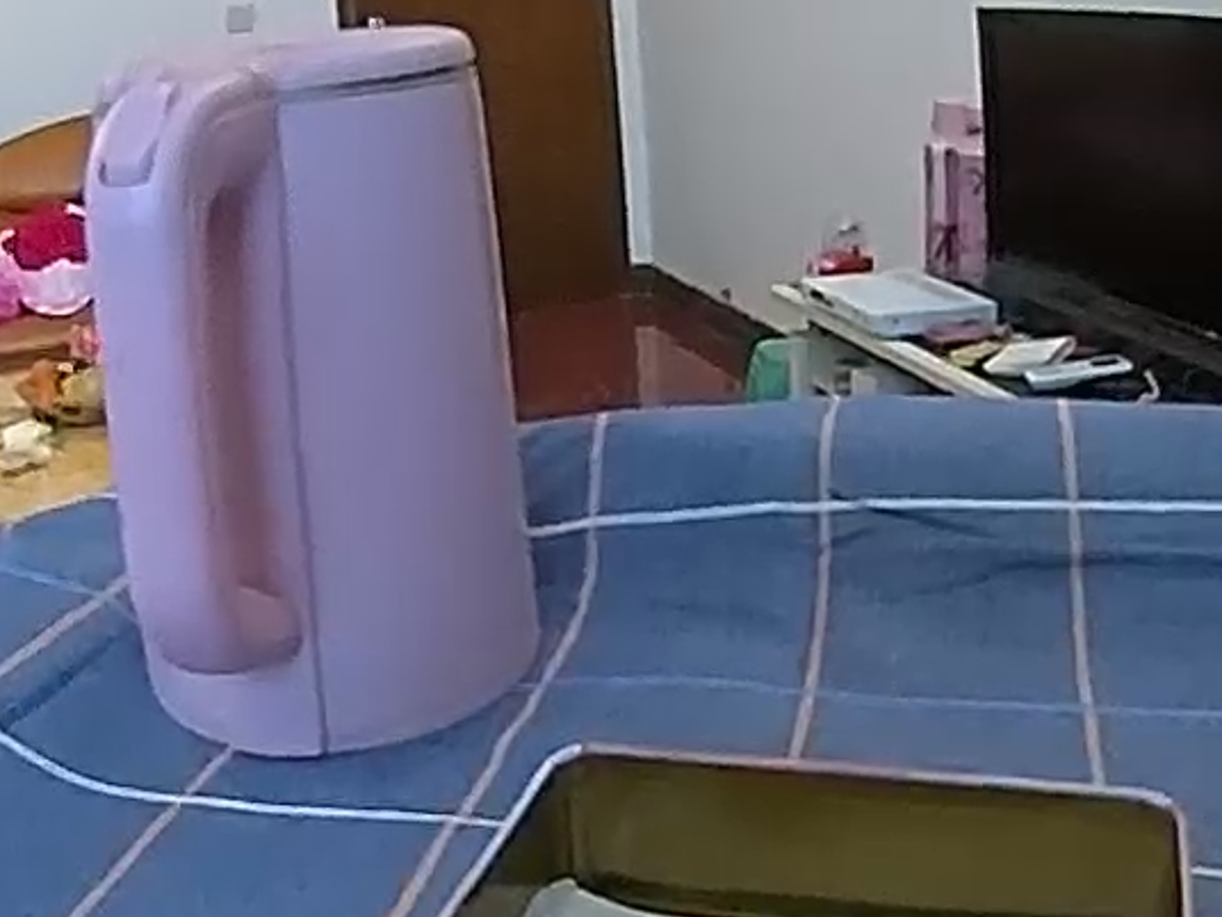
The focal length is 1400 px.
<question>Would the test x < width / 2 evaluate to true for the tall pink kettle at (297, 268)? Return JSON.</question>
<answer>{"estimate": "yes"}</answer>
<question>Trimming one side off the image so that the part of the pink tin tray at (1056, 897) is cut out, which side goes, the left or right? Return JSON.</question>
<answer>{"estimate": "right"}</answer>
